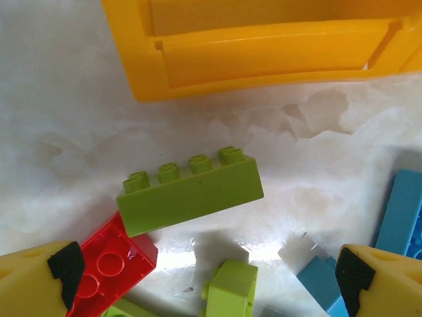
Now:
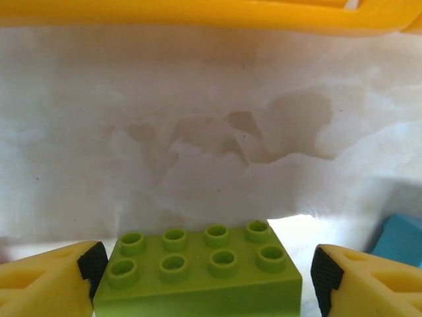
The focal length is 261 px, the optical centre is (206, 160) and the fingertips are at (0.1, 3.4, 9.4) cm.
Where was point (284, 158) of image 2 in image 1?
[320, 134]
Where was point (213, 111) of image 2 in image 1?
[273, 104]
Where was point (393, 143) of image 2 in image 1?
[390, 121]
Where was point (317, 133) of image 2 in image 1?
[340, 116]
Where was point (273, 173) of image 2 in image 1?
[314, 145]
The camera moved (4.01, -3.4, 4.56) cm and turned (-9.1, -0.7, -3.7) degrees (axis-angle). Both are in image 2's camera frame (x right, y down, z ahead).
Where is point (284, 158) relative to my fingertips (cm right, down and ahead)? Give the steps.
Same point in image 1: (320, 134)
Lens distortion: small
Corrected for the turn = (320, 134) rotated by (9.1, 0.7, 3.7) degrees = (330, 99)
Disparity in y = 99 - 158 = -59 px
Pixels from centre = 99 - 160 = -61 px
Depth = (focal length * move down - pixels from centre * move ahead) / disparity = (261 * (-3.4) - (-61) * 4.56) / (-59) = (-887.4 - (-278.16)) / (-59) = -609.24 / (-59) = 10.3 cm
Right of the camera = (x - centre x) * depth / focal length = (284 - 206) * 10.3 / 261 = 3.1 cm
Down from the camera = (y - centre y) * depth / focal length = (158 - 160) * 10.3 / 261 = -0.1 cm
Offset = (right, down, depth) - fingertips = (3.1, -0.1, 10.3) - (0.1, 3.4, 9.4) = (3.0, -3.5, 0.9) cm
Between the fingers? no
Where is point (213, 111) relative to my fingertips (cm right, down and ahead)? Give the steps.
Same point in image 1: (273, 104)
Lens distortion: small
Corrected for the turn = (273, 104) rotated by (9.1, 0.7, 3.7) degrees = (285, 63)
Disparity in x = 285 - 213 = 72 px
Pixels from centre = 285 - 206 = 79 px
Depth = (focal length * move right - pixels from centre * move ahead) / disparity = (261 * 4.01 - 79 * 4.56) / 72 = (1046.61 - 360.24) / 72 = 686.37 / 72 = 9.5 cm
Right of the camera = (x - centre x) * depth / focal length = (213 - 206) * 9.5 / 261 = 0.3 cm
Down from the camera = (y - centre y) * depth / focal length = (111 - 160) * 9.5 / 261 = -1.8 cm
Offset = (right, down, depth) - fingertips = (0.3, -1.8, 9.5) - (0.1, 3.4, 9.4) = (0.2, -5.2, 0.1) cm
Between the fingers? no
